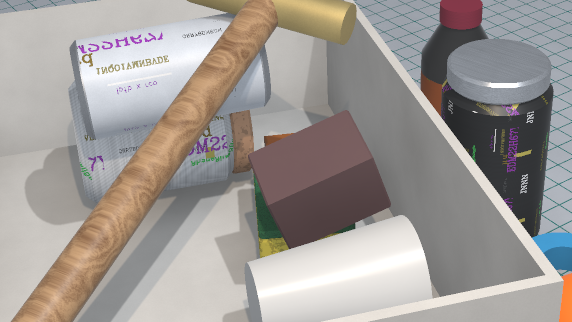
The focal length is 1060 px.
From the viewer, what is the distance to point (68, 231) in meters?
0.747

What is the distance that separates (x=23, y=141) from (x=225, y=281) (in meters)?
0.236

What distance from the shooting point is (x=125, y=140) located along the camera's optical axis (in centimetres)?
72.3

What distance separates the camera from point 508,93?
25.11 inches

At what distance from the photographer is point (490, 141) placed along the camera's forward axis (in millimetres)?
654

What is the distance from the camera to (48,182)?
2.628 ft

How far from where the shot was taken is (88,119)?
668mm

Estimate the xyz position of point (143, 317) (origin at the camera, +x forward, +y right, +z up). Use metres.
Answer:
(0.667, -0.089, -0.098)

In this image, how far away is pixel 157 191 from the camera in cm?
57.7

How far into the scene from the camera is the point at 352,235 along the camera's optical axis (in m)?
0.619

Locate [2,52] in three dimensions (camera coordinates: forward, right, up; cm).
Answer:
(79.0, -21.0, 8.1)

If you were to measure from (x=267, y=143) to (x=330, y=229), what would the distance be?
0.137 m

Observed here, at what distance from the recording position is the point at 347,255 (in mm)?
605

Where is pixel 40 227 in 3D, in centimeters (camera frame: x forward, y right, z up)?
(75.3, -17.3, -4.7)
